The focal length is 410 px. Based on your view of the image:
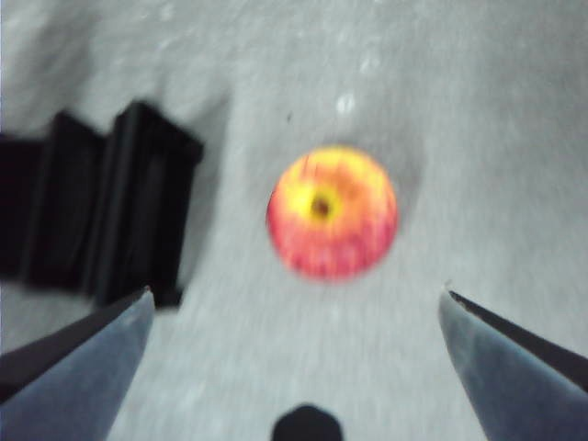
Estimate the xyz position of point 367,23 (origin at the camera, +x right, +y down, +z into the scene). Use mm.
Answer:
(48, -140, 298)

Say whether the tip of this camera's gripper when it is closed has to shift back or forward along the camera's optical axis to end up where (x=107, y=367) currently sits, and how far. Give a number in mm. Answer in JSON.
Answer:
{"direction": "back", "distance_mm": 34}

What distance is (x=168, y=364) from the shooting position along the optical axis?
11.47 inches

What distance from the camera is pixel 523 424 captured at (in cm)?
9.3

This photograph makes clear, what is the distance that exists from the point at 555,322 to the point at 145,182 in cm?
25.5

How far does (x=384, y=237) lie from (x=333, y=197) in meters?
0.03

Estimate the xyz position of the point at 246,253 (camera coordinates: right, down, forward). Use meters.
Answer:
(-0.039, 0.024, 0.291)

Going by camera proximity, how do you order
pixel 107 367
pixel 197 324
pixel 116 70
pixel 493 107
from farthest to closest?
pixel 116 70
pixel 197 324
pixel 493 107
pixel 107 367

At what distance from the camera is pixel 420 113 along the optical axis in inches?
10.99

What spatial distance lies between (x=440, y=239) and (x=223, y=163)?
6.32 inches

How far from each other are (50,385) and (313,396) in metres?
0.21

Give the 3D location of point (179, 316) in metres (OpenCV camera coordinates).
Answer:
(-0.086, 0.069, 0.294)

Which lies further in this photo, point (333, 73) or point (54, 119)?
point (333, 73)

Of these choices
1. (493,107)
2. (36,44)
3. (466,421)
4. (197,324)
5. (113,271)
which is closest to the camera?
(113,271)

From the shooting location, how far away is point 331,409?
10.38 inches

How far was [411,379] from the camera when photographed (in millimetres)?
257

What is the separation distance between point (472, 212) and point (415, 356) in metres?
0.10

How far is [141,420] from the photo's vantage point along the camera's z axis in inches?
11.39

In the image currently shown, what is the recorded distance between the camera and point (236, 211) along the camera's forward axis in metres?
0.30

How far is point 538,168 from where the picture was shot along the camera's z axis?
0.26 m

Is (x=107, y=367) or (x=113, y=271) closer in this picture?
(x=107, y=367)

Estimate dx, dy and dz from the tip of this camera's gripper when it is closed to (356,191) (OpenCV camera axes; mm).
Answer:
(28, -40, 78)

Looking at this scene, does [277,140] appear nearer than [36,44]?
Yes

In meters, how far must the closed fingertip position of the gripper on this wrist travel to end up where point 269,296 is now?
0.15

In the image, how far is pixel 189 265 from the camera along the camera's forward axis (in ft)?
0.98

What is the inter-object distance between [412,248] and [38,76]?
34.1cm

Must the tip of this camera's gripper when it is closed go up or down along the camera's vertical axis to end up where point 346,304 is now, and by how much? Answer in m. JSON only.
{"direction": "down", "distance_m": 0.030}
